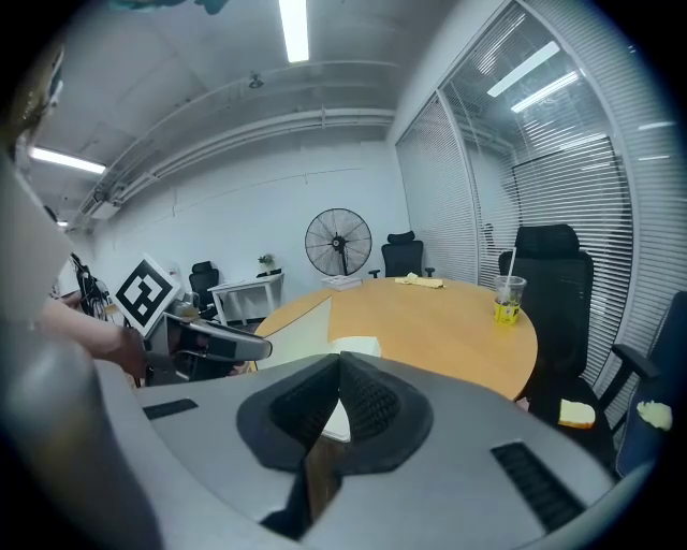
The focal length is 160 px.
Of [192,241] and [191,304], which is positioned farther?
[192,241]

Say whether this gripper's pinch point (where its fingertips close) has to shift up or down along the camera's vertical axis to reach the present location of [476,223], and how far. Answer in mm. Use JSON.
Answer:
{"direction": "up", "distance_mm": 426}

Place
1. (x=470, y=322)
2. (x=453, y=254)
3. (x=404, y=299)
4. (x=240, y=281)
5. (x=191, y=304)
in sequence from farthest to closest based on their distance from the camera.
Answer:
1. (x=240, y=281)
2. (x=453, y=254)
3. (x=404, y=299)
4. (x=470, y=322)
5. (x=191, y=304)

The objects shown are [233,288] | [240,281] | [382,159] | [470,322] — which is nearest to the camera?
[470,322]

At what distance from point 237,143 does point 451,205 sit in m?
2.73

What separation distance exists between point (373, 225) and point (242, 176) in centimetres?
214.8

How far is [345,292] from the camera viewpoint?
2.869 ft

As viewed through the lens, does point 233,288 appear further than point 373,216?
No

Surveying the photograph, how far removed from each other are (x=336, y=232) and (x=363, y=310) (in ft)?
4.49

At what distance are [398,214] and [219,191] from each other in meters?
2.80

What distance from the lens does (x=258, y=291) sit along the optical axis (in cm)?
230.7

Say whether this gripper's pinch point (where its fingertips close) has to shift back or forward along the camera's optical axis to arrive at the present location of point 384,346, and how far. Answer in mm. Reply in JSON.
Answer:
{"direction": "forward", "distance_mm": 267}

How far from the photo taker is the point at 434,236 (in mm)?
1606

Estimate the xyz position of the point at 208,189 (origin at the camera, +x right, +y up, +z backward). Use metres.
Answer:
(-2.161, 1.331, -2.032)

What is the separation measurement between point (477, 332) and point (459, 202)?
1.29 meters

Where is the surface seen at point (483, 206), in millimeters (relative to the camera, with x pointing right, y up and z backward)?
(1085, 495, -957)

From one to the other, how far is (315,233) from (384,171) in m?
1.48

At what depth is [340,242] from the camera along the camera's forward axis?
1.83 m

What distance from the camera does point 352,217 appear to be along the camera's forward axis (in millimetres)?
1731

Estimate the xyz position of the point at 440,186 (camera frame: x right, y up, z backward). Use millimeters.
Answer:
(961, 827, -1329)

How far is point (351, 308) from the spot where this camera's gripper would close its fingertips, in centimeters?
54.7

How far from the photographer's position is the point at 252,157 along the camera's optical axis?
203.5 cm

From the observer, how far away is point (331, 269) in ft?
6.18

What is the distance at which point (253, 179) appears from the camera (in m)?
2.09

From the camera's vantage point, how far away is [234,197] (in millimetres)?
2095

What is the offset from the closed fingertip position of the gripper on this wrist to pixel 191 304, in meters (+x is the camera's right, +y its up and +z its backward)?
(-0.189, 0.010, -0.058)

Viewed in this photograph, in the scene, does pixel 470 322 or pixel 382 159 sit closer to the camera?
pixel 470 322
